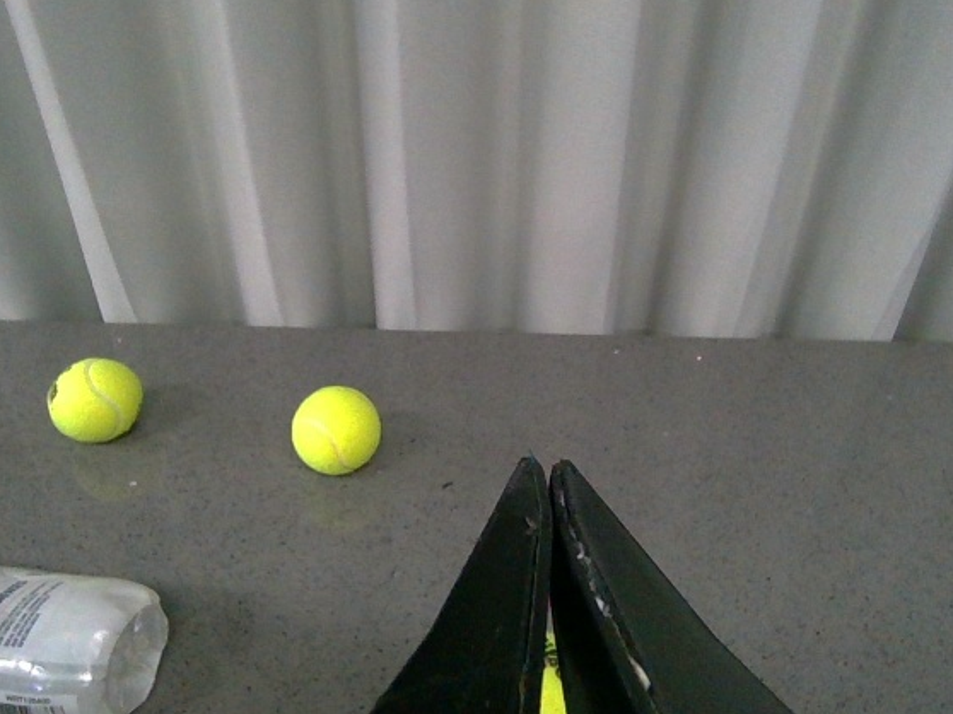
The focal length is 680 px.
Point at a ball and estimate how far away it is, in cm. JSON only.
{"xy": [335, 424], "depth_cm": 49.9}
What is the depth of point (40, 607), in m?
0.335
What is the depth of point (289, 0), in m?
0.560
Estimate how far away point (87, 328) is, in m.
0.701
